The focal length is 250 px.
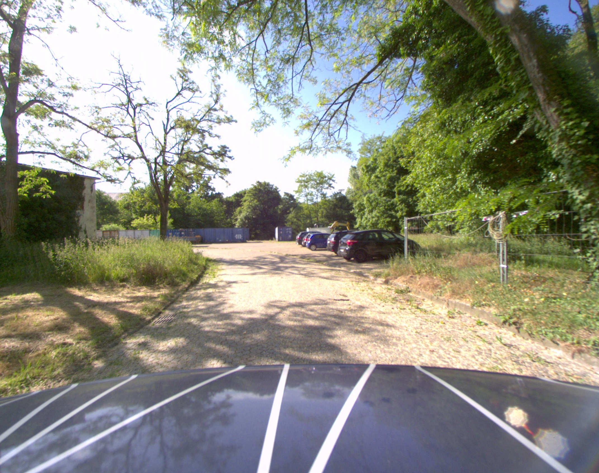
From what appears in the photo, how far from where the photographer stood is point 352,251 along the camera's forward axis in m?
12.8

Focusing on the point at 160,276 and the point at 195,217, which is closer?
the point at 160,276

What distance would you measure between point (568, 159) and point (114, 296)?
9488mm

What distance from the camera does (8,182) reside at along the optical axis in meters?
8.45

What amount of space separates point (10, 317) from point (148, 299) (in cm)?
258

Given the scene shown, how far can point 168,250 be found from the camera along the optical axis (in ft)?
42.5

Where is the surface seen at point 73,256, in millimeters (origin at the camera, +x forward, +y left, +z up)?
(8336, 7785, -702)

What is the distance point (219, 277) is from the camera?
10.2 metres

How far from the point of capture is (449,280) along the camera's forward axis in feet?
20.7

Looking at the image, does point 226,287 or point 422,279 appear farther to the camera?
point 226,287

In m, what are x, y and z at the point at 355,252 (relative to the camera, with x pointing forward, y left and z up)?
(12.98, -2.79, -0.79)

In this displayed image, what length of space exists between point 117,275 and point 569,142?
1022 cm

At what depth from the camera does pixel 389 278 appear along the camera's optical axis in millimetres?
8209

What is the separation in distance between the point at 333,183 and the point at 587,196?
182ft

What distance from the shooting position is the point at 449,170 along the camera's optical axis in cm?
609

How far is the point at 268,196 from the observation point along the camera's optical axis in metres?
58.5

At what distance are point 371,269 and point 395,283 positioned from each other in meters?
3.63

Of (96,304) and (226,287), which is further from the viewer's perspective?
(226,287)

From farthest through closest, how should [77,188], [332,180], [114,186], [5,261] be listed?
[332,180] → [77,188] → [114,186] → [5,261]

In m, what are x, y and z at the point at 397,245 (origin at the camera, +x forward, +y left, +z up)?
(13.25, -4.98, -0.44)

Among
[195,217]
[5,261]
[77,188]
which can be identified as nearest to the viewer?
[5,261]

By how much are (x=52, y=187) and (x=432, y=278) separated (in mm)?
18375

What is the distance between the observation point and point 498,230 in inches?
206
